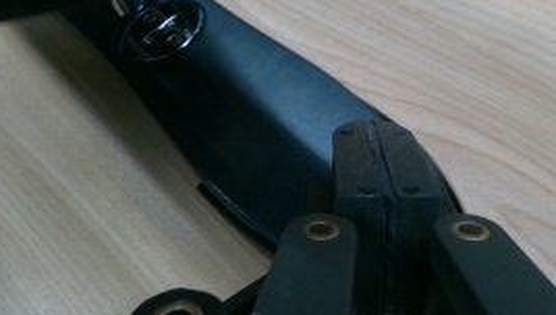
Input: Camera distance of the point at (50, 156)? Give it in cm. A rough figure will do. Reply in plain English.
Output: The estimated depth of the point at (50, 156) from the camera is 15 cm.
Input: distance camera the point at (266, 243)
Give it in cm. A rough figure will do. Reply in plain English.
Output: Measured from the camera, the point at (266, 243) is 12 cm away.
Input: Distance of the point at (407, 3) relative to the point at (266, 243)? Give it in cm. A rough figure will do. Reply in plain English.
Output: The direct distance between the point at (266, 243) and the point at (407, 3) works out to 10 cm.
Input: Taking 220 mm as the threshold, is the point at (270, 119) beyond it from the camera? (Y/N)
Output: N
